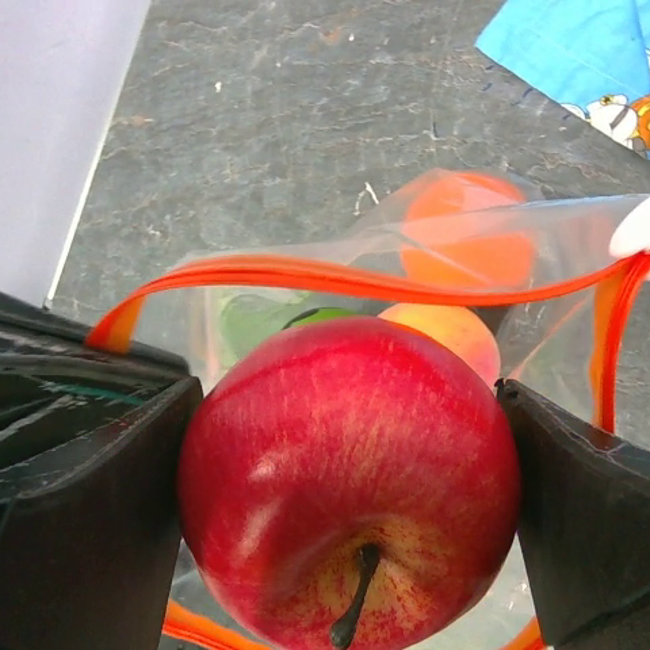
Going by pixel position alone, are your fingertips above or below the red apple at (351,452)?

Above.

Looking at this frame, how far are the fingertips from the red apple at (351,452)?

53mm.

